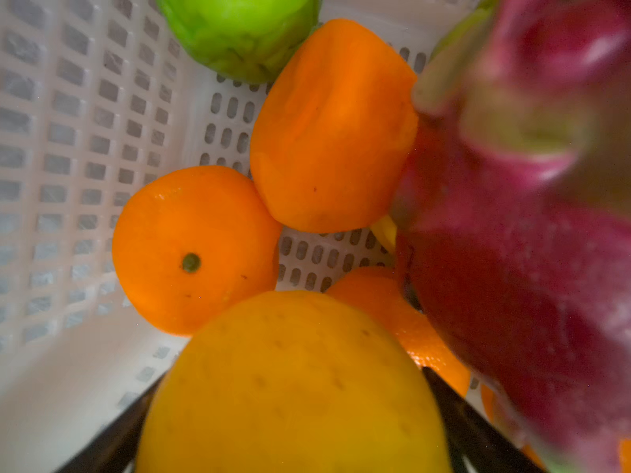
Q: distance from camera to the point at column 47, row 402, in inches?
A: about 3.9 inches
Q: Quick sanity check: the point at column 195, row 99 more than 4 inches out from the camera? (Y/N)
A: Y
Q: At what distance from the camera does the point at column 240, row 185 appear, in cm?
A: about 10.8 centimeters
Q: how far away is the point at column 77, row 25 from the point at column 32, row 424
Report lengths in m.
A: about 0.136 meters
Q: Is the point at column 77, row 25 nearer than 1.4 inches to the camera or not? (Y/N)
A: N
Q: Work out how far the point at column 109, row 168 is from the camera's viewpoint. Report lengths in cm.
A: about 11.0 centimeters
